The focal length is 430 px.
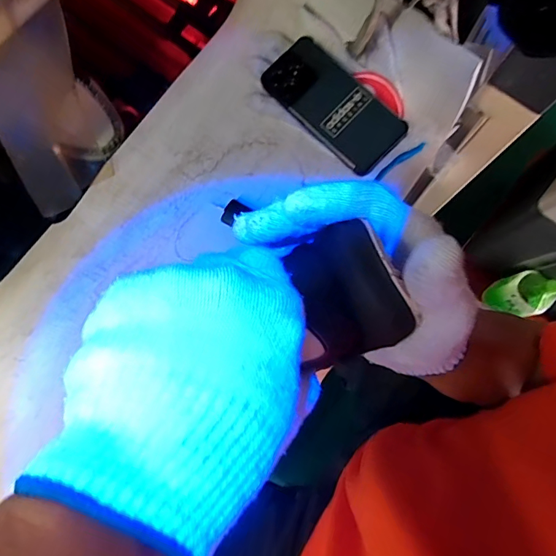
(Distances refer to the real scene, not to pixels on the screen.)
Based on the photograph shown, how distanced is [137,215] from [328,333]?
33.0cm

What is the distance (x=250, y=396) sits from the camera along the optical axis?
0.544 ft

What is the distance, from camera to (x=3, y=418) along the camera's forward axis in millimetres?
441

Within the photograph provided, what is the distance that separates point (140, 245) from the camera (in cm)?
47.4

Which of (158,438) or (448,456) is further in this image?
(448,456)

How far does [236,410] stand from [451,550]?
0.195 m

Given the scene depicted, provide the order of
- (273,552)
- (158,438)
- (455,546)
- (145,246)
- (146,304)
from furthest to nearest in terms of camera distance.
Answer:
1. (273,552)
2. (145,246)
3. (455,546)
4. (146,304)
5. (158,438)

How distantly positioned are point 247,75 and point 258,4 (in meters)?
0.081

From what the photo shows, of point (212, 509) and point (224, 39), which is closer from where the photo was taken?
point (212, 509)

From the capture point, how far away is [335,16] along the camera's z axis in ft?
1.618

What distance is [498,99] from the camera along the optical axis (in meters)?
0.486

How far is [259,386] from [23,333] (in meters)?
0.389

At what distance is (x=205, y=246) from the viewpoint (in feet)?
1.553

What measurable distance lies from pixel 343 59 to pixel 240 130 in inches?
5.62

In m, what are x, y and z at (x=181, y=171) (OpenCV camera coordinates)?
(-0.110, -0.121, 0.492)

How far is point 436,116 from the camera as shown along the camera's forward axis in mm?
477

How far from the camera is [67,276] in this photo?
469mm

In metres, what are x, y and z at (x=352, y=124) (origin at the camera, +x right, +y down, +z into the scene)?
(0.082, -0.169, 0.478)

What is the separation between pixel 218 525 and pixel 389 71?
0.478 metres

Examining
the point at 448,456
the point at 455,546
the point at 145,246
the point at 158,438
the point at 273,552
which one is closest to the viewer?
the point at 158,438

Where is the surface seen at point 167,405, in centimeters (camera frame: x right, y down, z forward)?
(-3.9, 4.5, 15.2)

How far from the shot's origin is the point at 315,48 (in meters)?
0.497

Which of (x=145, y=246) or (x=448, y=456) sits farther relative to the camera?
(x=145, y=246)
